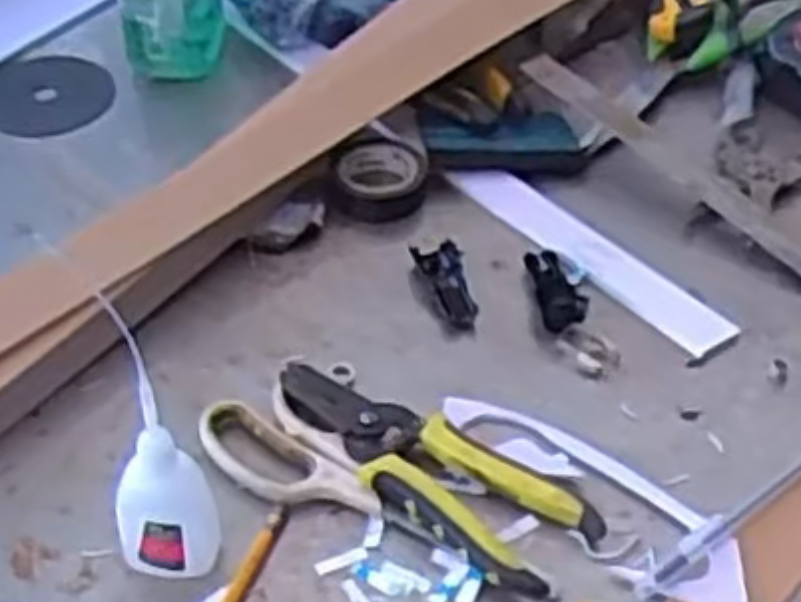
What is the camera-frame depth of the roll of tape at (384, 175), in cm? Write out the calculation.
Edges: (327, 176), (429, 176)
Actual size across the line of sight ~ 6.1 cm
Apparent size = 429 - 327 = 102 px
Focal length ~ 1290 px
Depth = focal length * actual size / apparent size = 1290 * 6.1 / 102 = 77.1 cm
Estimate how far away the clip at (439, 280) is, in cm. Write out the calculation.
Edges: (439, 242), (466, 333)
Actual size across the line of sight ~ 5.3 cm
Apparent size = sqrt((466 - 439)**2 + (333 - 242)**2) = 95 px
Depth = focal length * actual size / apparent size = 1290 * 5.3 / 95 = 72.0 cm
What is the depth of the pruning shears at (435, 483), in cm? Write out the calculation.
Edges: (277, 374), (596, 548)
Actual size across the line of sight ~ 17.4 cm
Apparent size = sqrt((596 - 277)**2 + (548 - 374)**2) = 363 px
Depth = focal length * actual size / apparent size = 1290 * 17.4 / 363 = 61.8 cm
